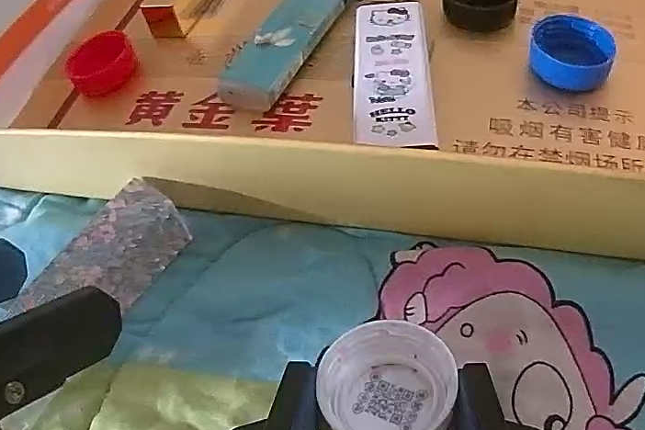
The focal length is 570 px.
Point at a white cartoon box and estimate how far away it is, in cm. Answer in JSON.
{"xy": [393, 73], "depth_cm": 17.9}
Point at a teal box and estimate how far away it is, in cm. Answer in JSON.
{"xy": [292, 33], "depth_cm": 19.8}
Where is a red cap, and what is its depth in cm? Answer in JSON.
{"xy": [101, 61], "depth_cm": 21.2}
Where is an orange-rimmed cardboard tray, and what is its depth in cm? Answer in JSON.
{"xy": [402, 203], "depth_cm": 14.5}
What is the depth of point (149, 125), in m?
0.194
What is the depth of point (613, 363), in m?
0.129
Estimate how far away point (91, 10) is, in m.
0.250
